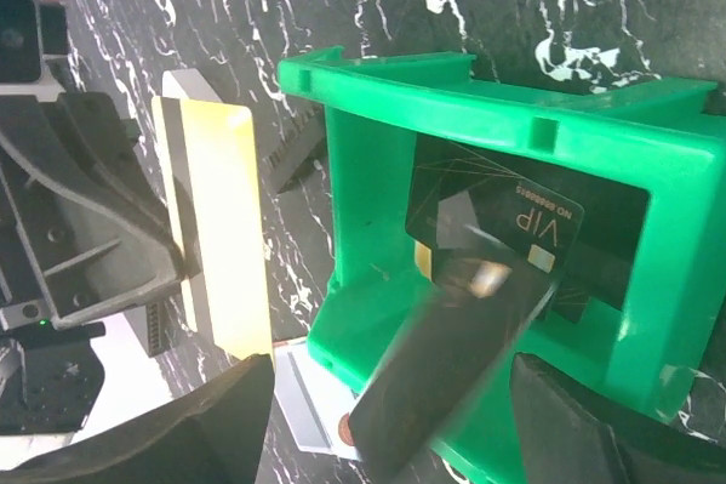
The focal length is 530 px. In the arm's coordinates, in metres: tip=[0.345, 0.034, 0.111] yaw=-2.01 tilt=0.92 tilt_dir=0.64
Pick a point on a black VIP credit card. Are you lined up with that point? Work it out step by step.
Black VIP credit card: pixel (467, 326)
Going straight down, the gripper lands at: (458, 329)
Offset right in the picture ~ 0.001 m
Offset up in the picture ~ 0.000 m
Picture right, in the arm's axes = (cos(yaw), sin(yaw)) = (cos(-2.01), sin(-2.01)) = (-0.425, -0.905)
Picture up, in the arm's axes = (-sin(yaw), cos(yaw)) = (0.905, -0.425)
Move = offset right * picture right + offset up * picture up = 0.001 * (-0.425, -0.905) + 0.000 * (0.905, -0.425) = (0.000, -0.001) m
New position = tip + move = (0.345, 0.034) + (0.000, -0.001) = (0.345, 0.033) m
Length of the move = sqrt(0.000**2 + (-0.001)**2) = 0.001 m
Lined up (within 0.02 m)? 0.001 < 0.02, so yes
